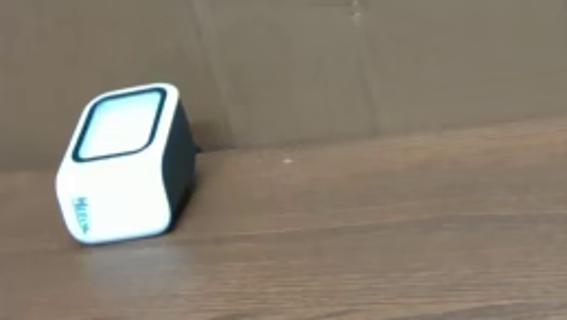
1. Of the two, pixel x=392, y=200 and pixel x=3, y=200, which is closest to the camera?
pixel x=392, y=200
2. Estimate the distance from the camera to pixel x=18, y=73.
76.2 cm
3. Estimate the real-world distance between pixel x=392, y=200 and pixel x=333, y=29.
17.4 cm
4. I want to know how far pixel x=305, y=248 is from the camera.
49.9 cm
